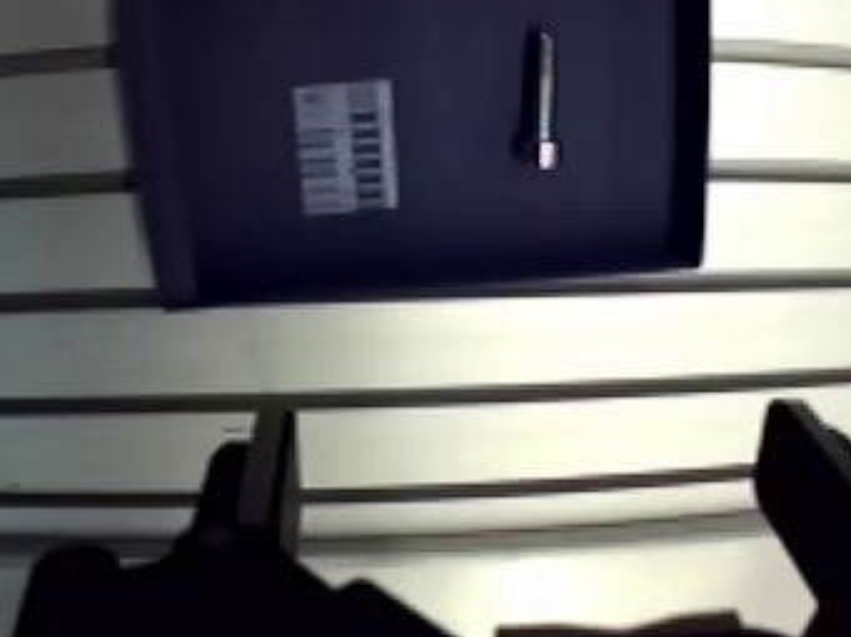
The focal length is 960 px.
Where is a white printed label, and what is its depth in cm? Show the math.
Location: (343, 108)
Edges: (341, 82), (350, 214)
Apparent size = √((350 - 341)² + (214 - 82)²) = 132 px
Physical size ≈ 5.1 cm
Depth = focal length × physical size / apparent size = 960 × 5.1 / 132 = 37.1 cm
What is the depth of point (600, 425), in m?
0.419
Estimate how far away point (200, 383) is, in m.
0.402
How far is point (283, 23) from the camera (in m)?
0.336
